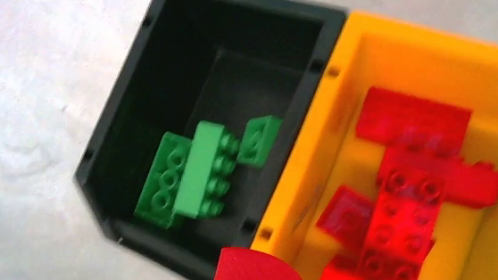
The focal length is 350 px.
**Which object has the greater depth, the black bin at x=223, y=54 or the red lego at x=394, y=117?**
the black bin

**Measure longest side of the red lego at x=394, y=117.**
6 cm

